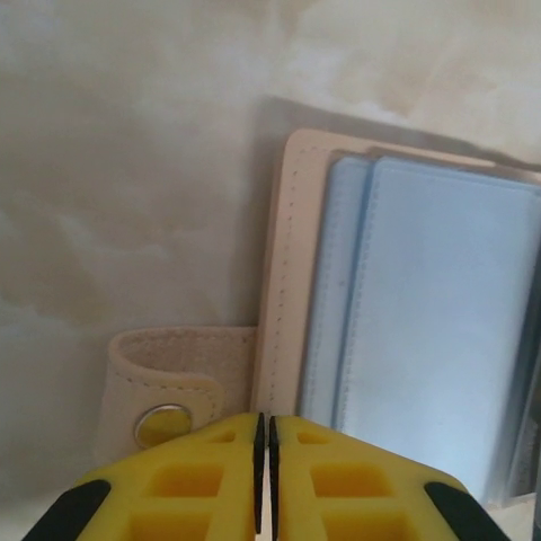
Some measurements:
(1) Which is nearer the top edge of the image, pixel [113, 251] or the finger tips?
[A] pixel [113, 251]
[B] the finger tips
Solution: [A] pixel [113, 251]
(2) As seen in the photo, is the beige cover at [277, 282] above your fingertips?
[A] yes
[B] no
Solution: [A] yes
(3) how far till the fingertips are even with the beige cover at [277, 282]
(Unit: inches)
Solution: 0.6 in
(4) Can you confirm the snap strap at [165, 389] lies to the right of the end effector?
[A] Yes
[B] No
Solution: [B] No
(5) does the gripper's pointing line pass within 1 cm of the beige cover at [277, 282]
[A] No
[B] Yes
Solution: [A] No
